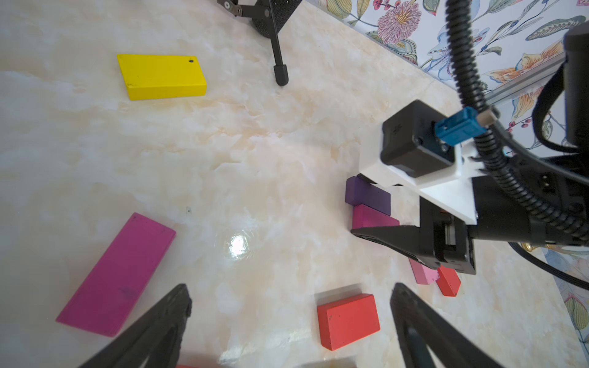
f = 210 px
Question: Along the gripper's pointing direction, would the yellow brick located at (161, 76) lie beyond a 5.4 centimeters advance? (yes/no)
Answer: Yes.

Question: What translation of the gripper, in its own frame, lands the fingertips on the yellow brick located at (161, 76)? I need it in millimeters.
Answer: Using the gripper's own axes, the move from the fingertips to the yellow brick located at (161, 76) is 107 millimeters left, 82 millimeters up and 124 millimeters forward.

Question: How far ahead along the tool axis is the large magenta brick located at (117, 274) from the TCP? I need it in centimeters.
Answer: Moving straight along its axis, the tool tip reaches the level of the large magenta brick located at (117, 274) after 2.4 centimeters.

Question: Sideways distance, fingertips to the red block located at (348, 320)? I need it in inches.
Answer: Measured left/right from the fingertips, the red block located at (348, 320) sits 2.0 inches right.

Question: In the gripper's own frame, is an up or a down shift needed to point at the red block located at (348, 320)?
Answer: To aim directly at the red block located at (348, 320), the end effector must shift, in its own frame, down.

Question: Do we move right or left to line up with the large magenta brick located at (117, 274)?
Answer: To bring the tool in line with the large magenta brick located at (117, 274), nudge it left.

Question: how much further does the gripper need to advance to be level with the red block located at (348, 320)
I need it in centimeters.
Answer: Moving straight along its axis, the tool tip reaches the level of the red block located at (348, 320) after 4.8 centimeters.

